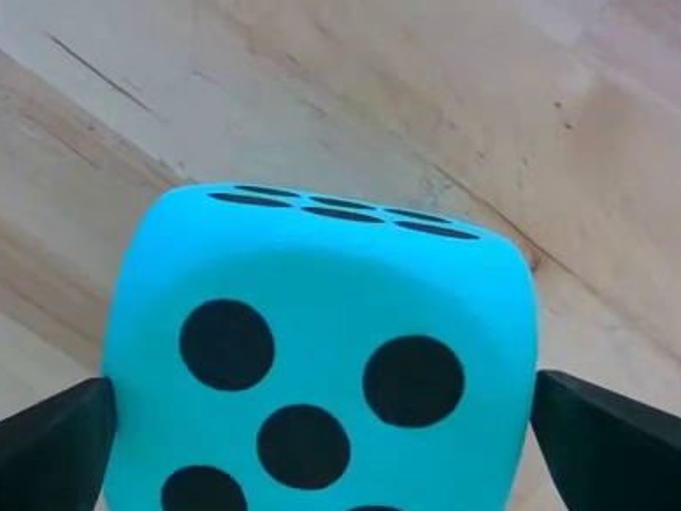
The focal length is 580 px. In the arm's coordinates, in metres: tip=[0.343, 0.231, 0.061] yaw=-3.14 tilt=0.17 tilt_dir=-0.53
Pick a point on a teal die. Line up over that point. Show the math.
Teal die: pixel (322, 455)
Where the gripper would land: (340, 407)
Offset right in the image ≈ -0.003 m
Offset up in the image ≈ -0.008 m
Image right, in the arm's axes = (cos(yaw), sin(yaw)) = (cos(-3.14), sin(-3.14)) = (-1.000, -0.002)
Image up, in the arm's axes = (-sin(yaw), cos(yaw)) = (0.002, -1.000)
Move = offset right · image right + offset up · image up = -0.003 · (-1.000, -0.002) + (-0.008) · (0.002, -1.000) = (0.003, 0.008) m
Target = tip + move = (0.343, 0.231) + (0.003, 0.008) = (0.346, 0.239) m
Length of the move = √(0.003² + 0.008²) = 0.009 m
Lined up already (within 0.02 m)? 0.009 < 0.02, so yes
